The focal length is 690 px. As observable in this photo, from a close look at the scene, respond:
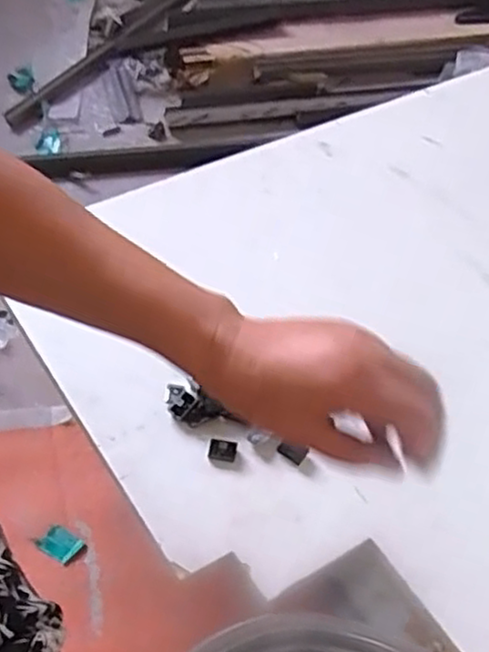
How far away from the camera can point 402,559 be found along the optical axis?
631 mm

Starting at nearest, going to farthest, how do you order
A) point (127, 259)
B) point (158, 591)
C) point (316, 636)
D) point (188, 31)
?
point (316, 636) < point (127, 259) < point (158, 591) < point (188, 31)

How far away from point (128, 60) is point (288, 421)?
1342 millimetres

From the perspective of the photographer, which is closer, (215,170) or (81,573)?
(81,573)

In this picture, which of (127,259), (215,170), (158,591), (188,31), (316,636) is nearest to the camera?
(316,636)

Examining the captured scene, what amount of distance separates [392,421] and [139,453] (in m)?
0.362

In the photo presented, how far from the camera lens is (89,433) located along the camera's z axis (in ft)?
2.232

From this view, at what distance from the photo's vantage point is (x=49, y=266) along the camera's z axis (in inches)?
15.93

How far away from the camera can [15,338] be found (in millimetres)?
1055

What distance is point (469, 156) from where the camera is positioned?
104.5 cm

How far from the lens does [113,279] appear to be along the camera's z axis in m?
0.400

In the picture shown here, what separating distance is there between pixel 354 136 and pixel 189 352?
0.735 metres

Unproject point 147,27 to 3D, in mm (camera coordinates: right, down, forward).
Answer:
(-207, -585, 1553)

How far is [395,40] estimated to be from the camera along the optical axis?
63.41 inches

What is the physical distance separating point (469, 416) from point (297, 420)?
42.8 cm

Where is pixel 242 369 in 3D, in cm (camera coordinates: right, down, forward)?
(-0.2, 2.7, 38.4)

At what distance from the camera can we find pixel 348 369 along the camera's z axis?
0.368 m

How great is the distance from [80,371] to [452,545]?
0.410 m

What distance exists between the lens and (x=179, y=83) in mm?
1532

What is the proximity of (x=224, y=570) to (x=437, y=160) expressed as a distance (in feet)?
2.075

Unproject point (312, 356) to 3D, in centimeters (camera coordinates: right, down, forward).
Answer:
(3.5, 1.9, 37.5)
